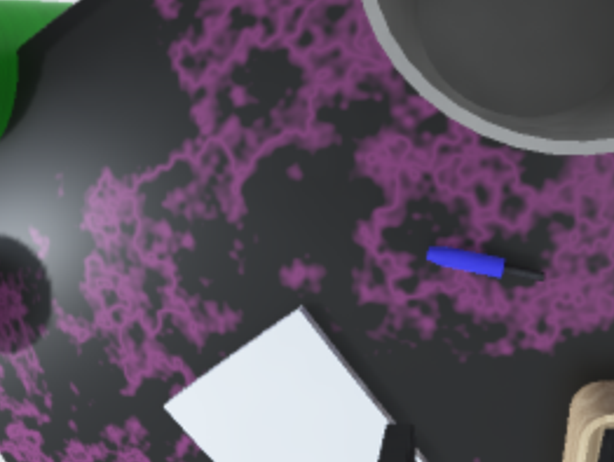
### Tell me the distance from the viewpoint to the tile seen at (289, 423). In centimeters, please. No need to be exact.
26 cm

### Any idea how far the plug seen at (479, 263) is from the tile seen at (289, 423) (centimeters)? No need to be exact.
12 cm

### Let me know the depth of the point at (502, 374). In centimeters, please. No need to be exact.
23 cm

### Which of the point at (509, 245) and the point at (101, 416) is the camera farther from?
the point at (101, 416)

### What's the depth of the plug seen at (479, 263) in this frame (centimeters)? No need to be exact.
21 cm

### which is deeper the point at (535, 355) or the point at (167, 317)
the point at (167, 317)

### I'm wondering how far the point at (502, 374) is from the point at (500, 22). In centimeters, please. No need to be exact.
15 cm

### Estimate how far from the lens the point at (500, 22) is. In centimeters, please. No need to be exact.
19 cm

